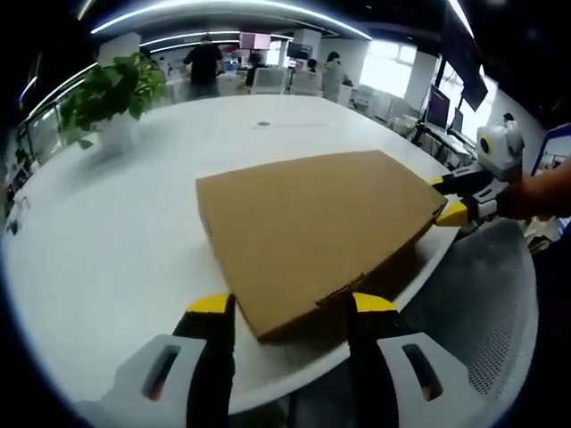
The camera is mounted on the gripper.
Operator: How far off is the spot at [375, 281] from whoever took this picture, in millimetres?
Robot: Somewhere near 220 millimetres.
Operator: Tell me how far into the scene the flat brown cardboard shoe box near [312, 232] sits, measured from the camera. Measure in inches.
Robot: Maybe 5.5 inches.
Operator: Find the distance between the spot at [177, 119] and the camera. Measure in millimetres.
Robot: Looks like 572 millimetres.
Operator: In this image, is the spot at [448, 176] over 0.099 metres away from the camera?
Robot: yes
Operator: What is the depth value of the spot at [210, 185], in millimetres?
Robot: I'd estimate 162 millimetres.
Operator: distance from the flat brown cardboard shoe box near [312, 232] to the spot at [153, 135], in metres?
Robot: Just about 0.630 metres.
